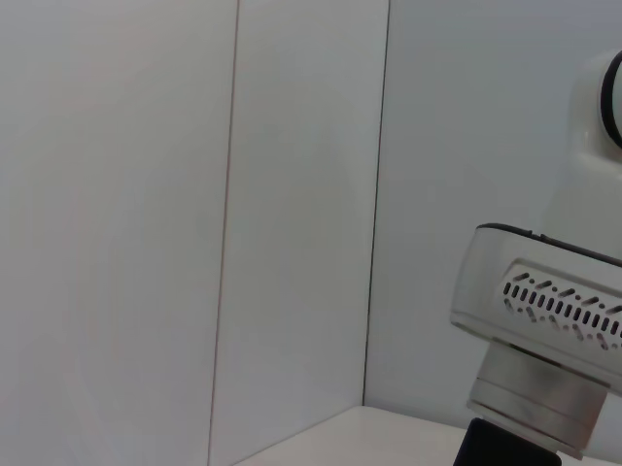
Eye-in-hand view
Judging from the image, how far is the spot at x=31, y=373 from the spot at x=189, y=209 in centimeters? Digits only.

21.2

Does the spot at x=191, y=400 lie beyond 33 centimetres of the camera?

Yep.

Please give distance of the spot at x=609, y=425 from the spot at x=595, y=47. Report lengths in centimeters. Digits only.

54.1

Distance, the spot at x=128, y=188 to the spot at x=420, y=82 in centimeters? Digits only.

61.6

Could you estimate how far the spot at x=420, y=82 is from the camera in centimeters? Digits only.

98.0

